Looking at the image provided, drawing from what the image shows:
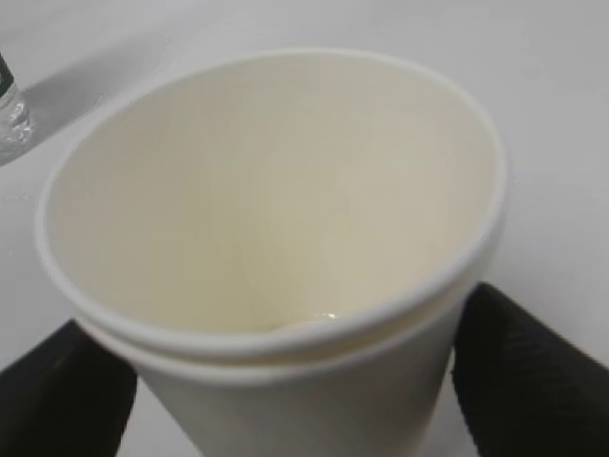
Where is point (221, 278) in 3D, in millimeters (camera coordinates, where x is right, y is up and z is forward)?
(-20, -12, 138)

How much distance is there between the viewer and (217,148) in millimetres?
122

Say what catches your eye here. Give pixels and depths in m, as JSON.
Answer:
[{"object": "cup", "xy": [276, 236], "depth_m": 0.140}]

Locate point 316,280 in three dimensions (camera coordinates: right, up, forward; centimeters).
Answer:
(0.3, -1.4, 14.8)

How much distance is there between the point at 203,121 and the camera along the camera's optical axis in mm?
117

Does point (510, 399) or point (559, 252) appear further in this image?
point (559, 252)

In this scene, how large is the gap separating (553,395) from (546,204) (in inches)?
4.90

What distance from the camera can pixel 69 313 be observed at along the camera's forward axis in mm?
188

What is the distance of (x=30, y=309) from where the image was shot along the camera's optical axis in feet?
0.631

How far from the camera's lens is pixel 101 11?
0.396 meters

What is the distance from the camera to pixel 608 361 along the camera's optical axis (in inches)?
5.86

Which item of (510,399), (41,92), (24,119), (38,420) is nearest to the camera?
(38,420)

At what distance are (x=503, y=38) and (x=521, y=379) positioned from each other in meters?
0.240

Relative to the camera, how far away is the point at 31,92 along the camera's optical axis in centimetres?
31.5

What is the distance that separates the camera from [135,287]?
0.109m

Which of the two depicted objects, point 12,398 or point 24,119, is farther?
point 24,119

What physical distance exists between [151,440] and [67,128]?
183 mm

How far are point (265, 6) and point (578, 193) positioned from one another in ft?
0.808
